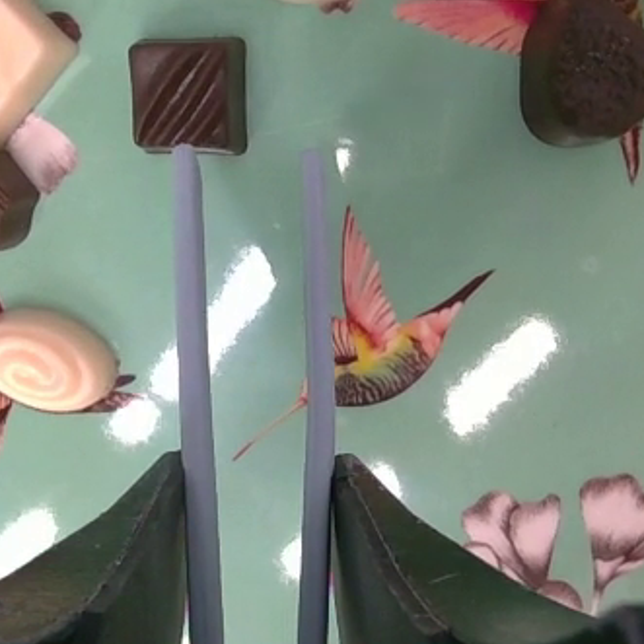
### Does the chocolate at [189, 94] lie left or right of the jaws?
Left.

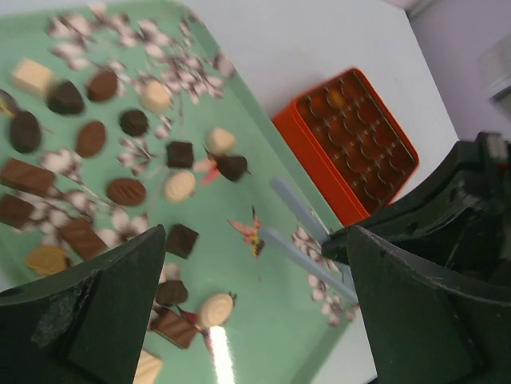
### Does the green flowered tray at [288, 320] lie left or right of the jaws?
Right.

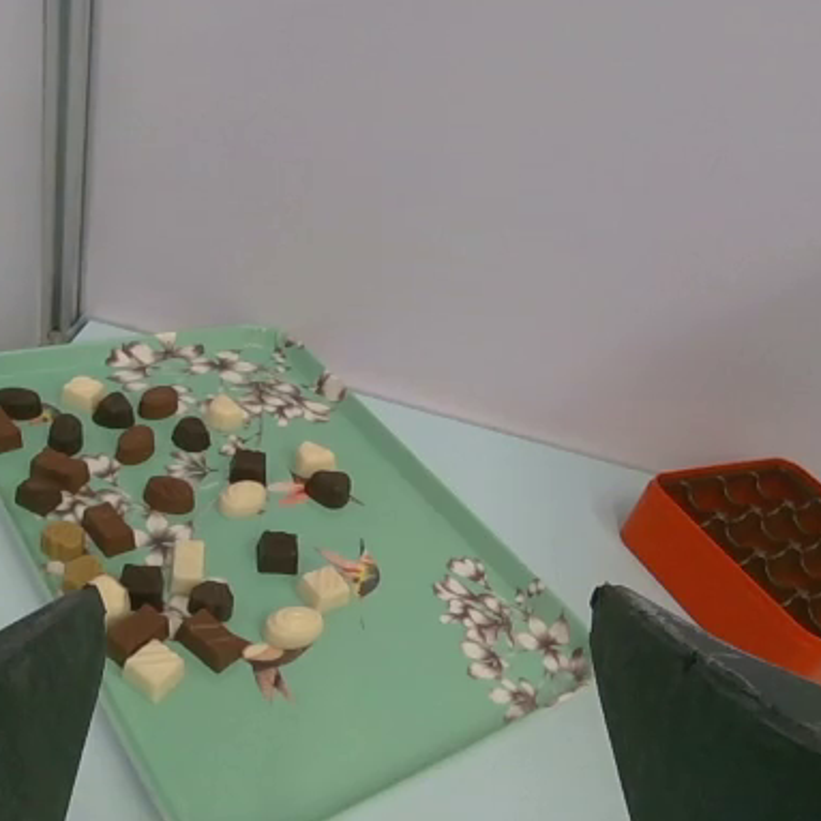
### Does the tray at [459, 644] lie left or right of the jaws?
Right.

